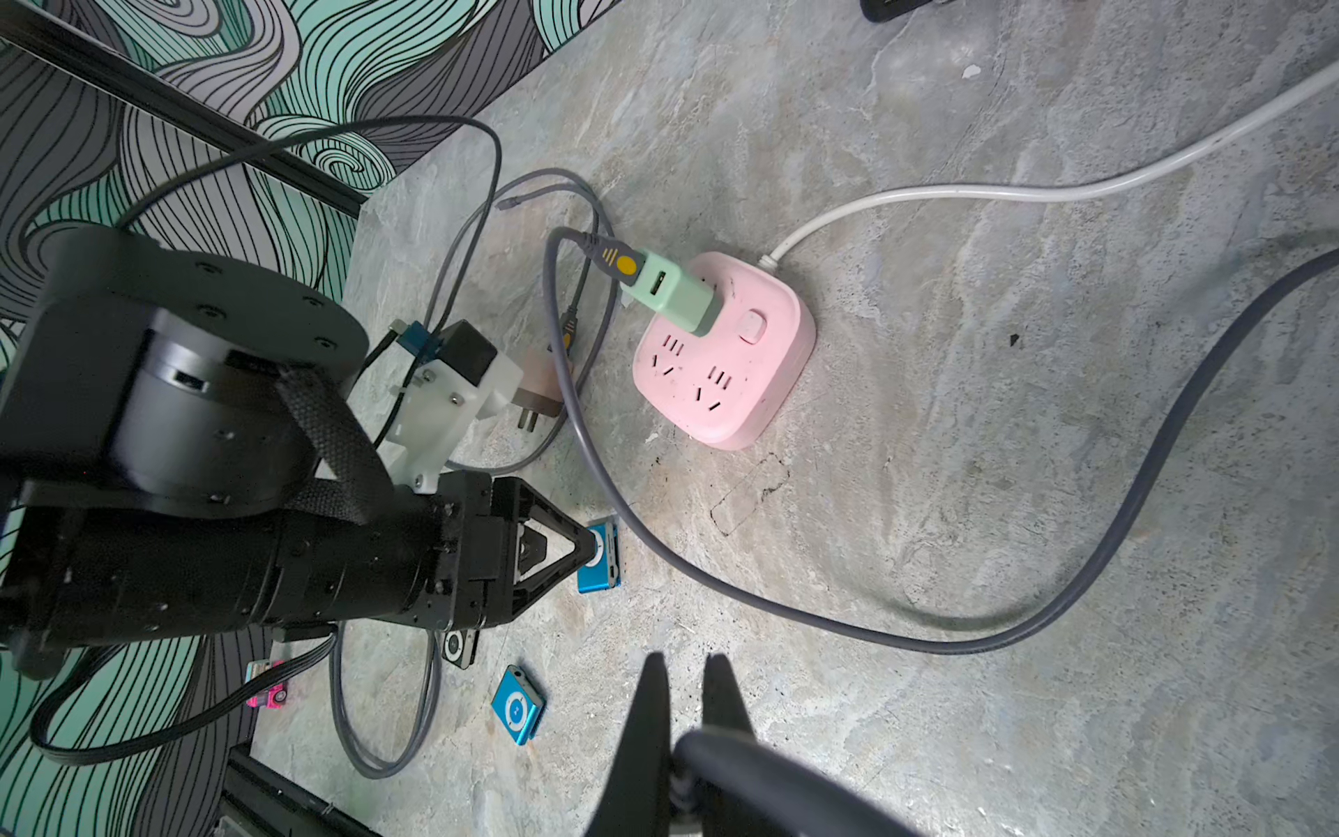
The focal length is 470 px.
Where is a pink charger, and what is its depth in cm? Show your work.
Location: (718, 381)
Opposite edges: (677, 426), (770, 276)
Apparent span = √((770 - 677)² + (426 - 276)²) = 176 px
Actual span ≈ 9.8 cm
Depth = focal length × actual span / apparent span = 470 × 9.8 / 176 = 26.2 cm
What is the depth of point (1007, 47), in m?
0.260
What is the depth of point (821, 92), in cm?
31.8
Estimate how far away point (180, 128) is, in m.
0.596
